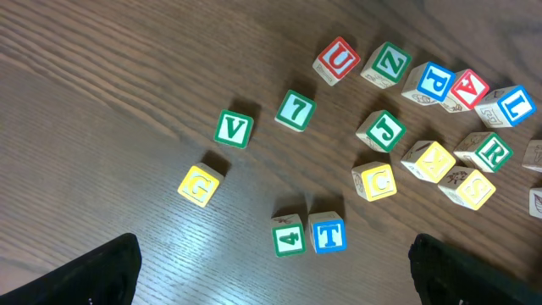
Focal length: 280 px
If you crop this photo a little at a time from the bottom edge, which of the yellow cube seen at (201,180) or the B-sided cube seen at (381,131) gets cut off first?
the yellow cube

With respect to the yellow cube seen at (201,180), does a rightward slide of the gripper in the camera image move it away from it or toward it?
away from it

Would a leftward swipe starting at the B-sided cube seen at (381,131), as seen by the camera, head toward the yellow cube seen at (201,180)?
yes

